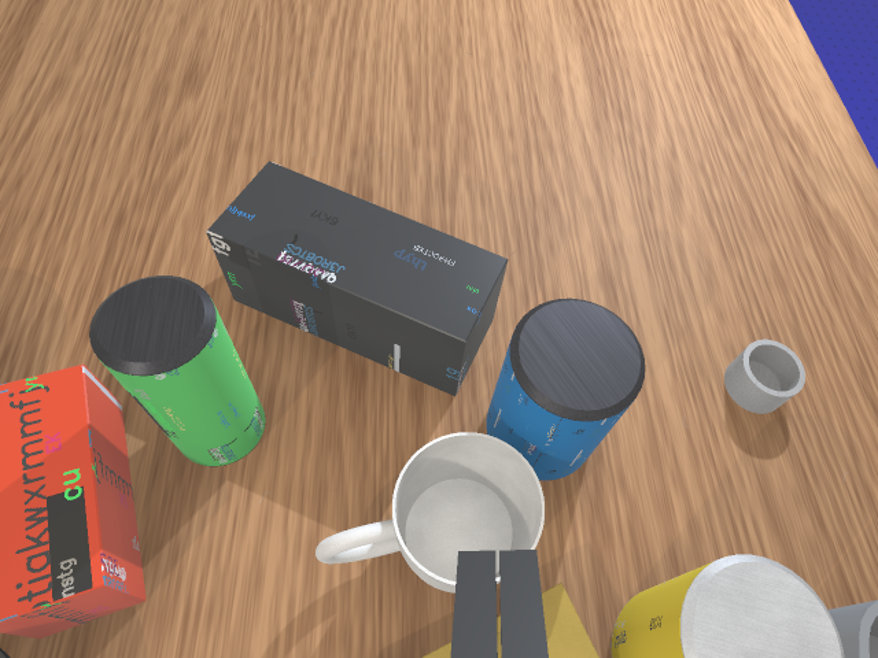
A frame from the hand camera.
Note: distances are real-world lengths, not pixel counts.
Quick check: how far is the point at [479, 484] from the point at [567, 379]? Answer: Approximately 115 millimetres
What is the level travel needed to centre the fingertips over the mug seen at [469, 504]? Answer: Approximately 71 millimetres
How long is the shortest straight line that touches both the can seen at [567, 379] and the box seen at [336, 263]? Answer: Approximately 24 millimetres
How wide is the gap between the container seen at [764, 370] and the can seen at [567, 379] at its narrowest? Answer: Approximately 110 millimetres
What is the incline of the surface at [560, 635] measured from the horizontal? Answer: Approximately 0°
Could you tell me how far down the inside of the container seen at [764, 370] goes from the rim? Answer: Approximately 26 millimetres
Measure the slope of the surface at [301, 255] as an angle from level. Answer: Approximately 0°
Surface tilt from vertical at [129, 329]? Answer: Approximately 90°
